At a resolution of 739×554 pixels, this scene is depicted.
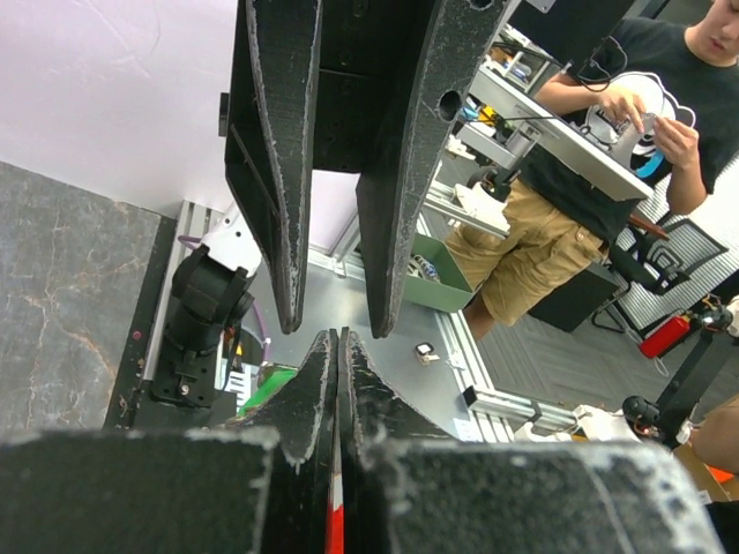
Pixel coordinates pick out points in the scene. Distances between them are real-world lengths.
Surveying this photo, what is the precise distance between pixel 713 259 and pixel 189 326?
4134mm

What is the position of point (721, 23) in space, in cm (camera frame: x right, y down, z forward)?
(78.9, -57.1, 115.2)

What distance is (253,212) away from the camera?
187mm

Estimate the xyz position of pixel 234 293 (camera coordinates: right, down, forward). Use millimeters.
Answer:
(-146, 18, 532)

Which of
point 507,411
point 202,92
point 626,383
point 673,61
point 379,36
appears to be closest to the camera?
point 379,36

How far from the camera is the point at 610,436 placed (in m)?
0.888

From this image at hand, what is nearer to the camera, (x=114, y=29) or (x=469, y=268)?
(x=114, y=29)

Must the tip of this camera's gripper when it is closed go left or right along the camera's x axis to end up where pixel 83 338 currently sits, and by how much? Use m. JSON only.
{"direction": "left", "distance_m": 0.316}

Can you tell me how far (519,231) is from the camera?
1537 millimetres

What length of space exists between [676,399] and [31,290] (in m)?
0.943

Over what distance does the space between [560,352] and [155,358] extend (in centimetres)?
285.9

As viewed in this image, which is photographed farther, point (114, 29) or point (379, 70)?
point (114, 29)

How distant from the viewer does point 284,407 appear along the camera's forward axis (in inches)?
3.45

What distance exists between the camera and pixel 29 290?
1.823 ft

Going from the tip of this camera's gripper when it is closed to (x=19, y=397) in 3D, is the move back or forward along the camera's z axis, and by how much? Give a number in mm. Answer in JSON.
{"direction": "forward", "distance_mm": 316}

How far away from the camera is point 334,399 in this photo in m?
0.096

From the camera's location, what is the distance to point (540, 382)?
2.643 m

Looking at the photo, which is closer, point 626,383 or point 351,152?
point 351,152

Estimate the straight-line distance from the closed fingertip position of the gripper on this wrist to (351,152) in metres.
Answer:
0.090

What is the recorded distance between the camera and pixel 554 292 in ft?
10.448

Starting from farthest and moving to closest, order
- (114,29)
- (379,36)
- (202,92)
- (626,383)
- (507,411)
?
(626,383) → (507,411) → (202,92) → (114,29) → (379,36)

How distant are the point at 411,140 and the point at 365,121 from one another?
39 mm

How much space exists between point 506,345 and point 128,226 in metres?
2.359

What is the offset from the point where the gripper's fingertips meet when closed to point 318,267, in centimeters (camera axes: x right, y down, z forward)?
(-8.5, -3.7, 75.6)

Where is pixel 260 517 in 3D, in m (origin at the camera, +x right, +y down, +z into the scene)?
(-0.007, 0.016, 0.033)

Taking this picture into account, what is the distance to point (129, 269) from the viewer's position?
66.1 cm

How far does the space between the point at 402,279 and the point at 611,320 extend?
166.07 inches
